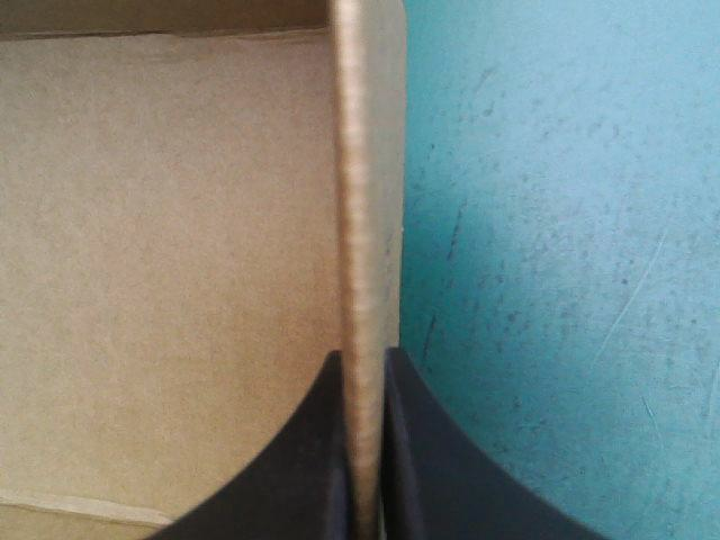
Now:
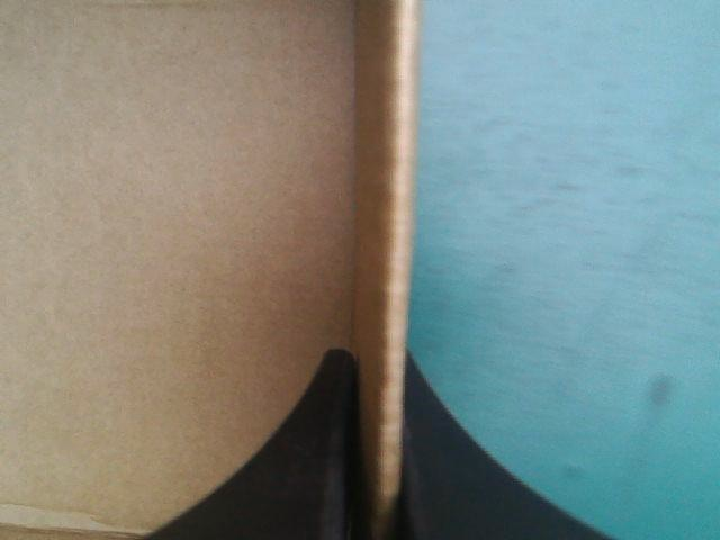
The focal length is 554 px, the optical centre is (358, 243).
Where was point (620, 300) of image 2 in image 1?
out of view
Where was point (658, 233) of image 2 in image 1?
out of view
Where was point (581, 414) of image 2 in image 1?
out of view
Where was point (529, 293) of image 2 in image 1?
out of view
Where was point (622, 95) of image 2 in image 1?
out of view
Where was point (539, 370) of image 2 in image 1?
out of view
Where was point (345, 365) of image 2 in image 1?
on the gripper
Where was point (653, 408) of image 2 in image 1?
out of view
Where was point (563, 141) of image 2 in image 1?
out of view
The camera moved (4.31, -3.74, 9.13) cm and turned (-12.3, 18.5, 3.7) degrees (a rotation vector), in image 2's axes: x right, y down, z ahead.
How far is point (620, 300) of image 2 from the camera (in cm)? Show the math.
Match in image 1: out of view, so can't triangulate
Estimated depth ≈ 18.7 cm
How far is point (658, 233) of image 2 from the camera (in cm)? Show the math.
Match in image 1: out of view, so can't triangulate
Estimated depth ≈ 18.6 cm
